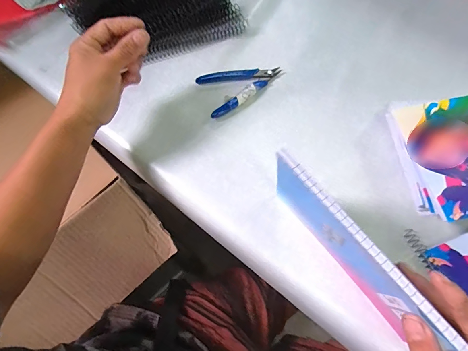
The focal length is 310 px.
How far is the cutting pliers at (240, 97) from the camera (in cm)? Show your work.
Edge pixels: (195, 82), (281, 70)
True span across the view ~ 12.2 cm
Span in the image = sqrt((281 - 195)**2 + (82 - 70)**2) = 87 px
Distance = focal length * true span / span in the image = 310 * 12.2 / 87 = 43.5 cm
